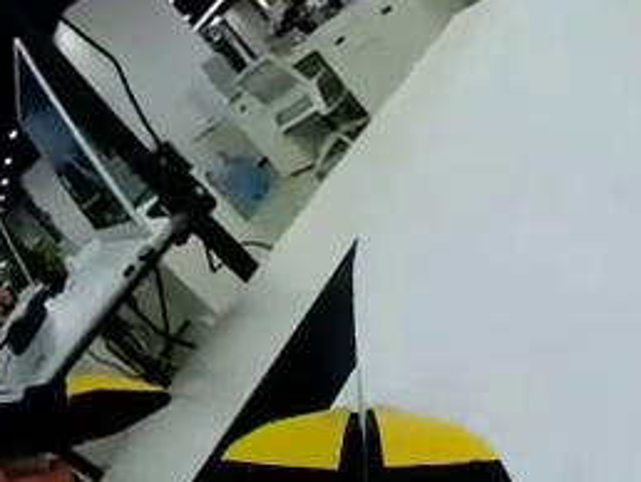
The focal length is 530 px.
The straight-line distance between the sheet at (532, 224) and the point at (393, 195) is 23 centimetres.
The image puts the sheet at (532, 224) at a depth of 32 centimetres.
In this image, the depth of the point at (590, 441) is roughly 18 centimetres.
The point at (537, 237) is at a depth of 31 centimetres.
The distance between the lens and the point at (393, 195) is 53 centimetres.
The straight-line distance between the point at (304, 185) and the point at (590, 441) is 335 centimetres.
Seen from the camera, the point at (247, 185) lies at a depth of 402 centimetres.
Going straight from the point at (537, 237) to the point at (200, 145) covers 434 centimetres.
